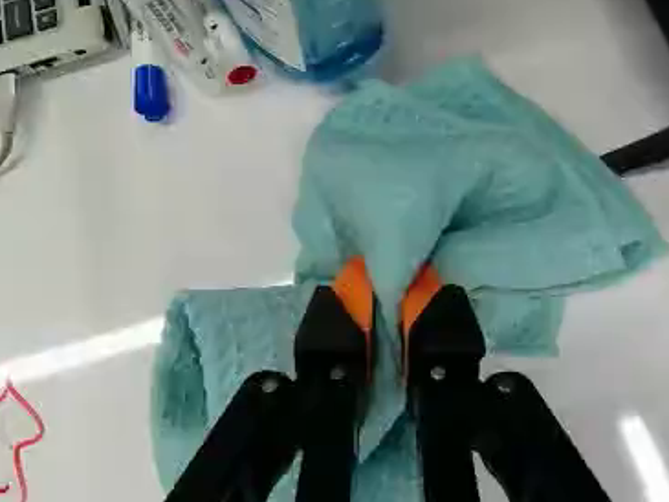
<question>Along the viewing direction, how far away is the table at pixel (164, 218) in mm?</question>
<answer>~241 mm.</answer>
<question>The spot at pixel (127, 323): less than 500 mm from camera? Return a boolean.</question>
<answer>True</answer>
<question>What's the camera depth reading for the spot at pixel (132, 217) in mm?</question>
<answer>~243 mm.</answer>
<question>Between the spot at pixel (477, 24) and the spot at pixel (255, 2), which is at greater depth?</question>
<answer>The spot at pixel (477, 24).</answer>
